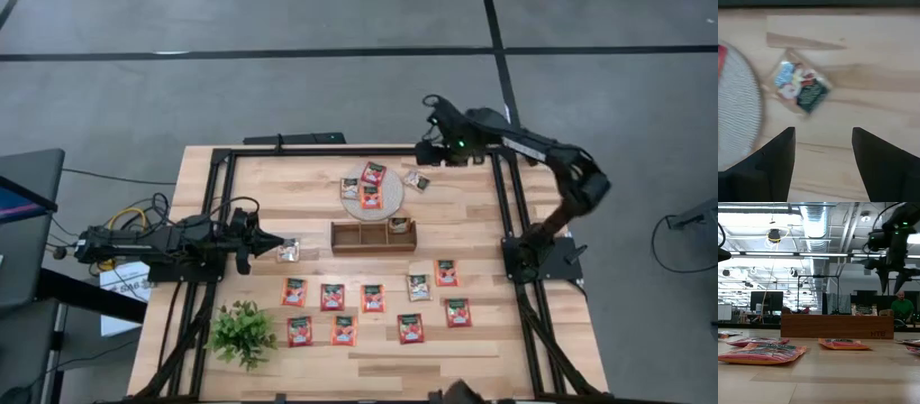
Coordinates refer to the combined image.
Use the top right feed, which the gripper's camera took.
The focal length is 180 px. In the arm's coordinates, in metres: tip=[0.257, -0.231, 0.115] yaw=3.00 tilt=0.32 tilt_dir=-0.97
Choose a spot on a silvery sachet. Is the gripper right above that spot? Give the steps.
Silvery sachet: pixel (797, 87)
Spot straight below the gripper: (837, 103)
Error right in the picture ≈ -0.051 m
Error up in the picture ≈ 0.021 m
Picture right, in the arm's axes = (cos(yaw), sin(yaw)) = (cos(3.00), sin(3.00)) = (-0.990, 0.141)
Picture up, in the arm's axes = (-sin(yaw), cos(yaw)) = (-0.141, -0.990)
Move = error right × picture right + error up × picture up = -0.051 × (-0.990, 0.141) + 0.021 × (-0.141, -0.990) = (0.048, -0.028) m
New position = tip + move = (0.257, -0.231) + (0.048, -0.028) = (0.305, -0.259) m
Distance to move = √(0.048² + (-0.028)²) = 0.056 m
Lined up (within 0.02 m)? 0.056 ≥ 0.02, so no
